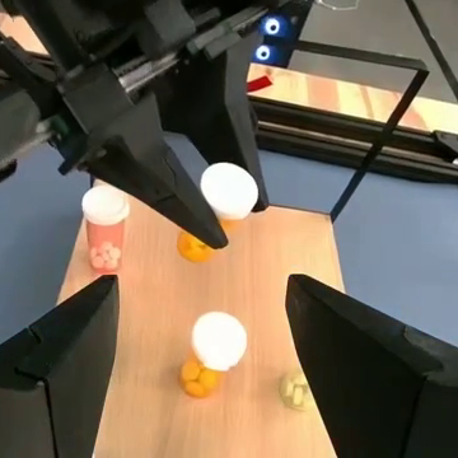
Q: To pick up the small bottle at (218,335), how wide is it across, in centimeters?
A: 2.1
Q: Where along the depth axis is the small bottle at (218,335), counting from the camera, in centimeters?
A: 19.7
